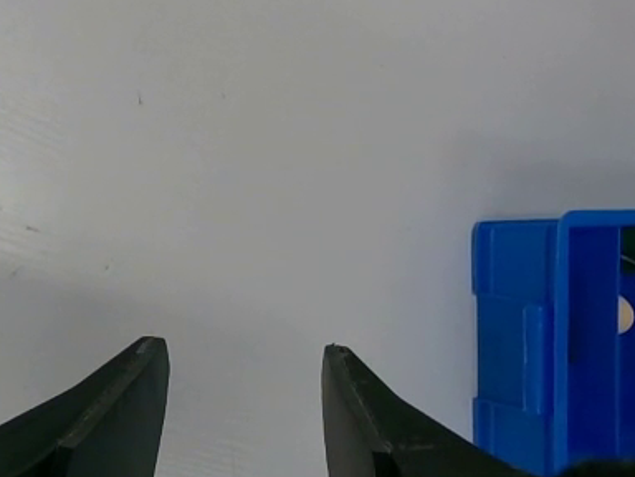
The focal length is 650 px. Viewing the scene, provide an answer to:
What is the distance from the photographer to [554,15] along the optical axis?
0.549 metres

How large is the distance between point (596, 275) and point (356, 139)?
0.710ft

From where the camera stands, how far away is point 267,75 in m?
0.416

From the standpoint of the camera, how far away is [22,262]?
1.111 feet

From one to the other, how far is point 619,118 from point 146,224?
1.412ft

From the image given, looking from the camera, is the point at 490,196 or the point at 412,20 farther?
the point at 490,196

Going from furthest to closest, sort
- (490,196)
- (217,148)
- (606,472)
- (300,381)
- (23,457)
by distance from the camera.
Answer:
(490,196), (300,381), (217,148), (23,457), (606,472)

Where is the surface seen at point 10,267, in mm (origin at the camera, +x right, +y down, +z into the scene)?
(-165, 15, 336)

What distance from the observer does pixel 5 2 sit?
0.338 meters

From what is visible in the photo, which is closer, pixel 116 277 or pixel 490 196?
pixel 116 277

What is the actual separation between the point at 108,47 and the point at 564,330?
0.335 metres

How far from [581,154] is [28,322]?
45.3 cm

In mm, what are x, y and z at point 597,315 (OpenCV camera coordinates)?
(212, 59, 507)

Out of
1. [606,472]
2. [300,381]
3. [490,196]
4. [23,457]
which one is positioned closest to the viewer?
[606,472]

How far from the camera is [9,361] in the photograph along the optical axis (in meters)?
0.334

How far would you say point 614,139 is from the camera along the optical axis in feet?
1.924

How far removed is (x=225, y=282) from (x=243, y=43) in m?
0.148

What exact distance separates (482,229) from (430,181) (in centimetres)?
5.5

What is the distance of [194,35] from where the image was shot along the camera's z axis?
0.392 m

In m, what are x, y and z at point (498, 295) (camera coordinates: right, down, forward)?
(0.131, 0.042, 0.482)

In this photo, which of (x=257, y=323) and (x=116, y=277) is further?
(x=257, y=323)

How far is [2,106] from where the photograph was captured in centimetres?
33.6

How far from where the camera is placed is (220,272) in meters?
0.398
